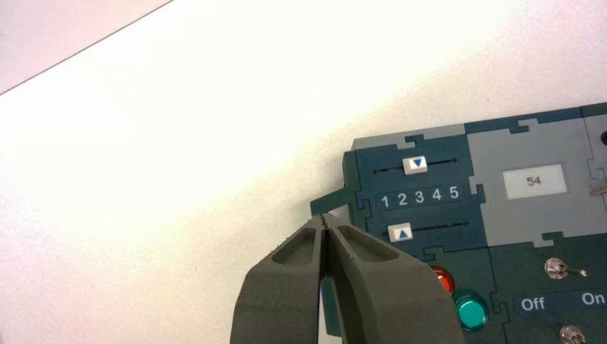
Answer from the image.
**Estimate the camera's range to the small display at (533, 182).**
267 millimetres

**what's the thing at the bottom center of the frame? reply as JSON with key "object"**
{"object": "robot gripper"}

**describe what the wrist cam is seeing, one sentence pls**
A dark gripper points at a control panel with sliders, buttons, toggle switches and a small display, sitting on a pale, brightly lit surface.

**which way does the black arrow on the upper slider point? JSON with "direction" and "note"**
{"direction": "down", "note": "the arrow is blue, not black"}

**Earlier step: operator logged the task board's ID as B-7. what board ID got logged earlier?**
The logged board ID was B-7.

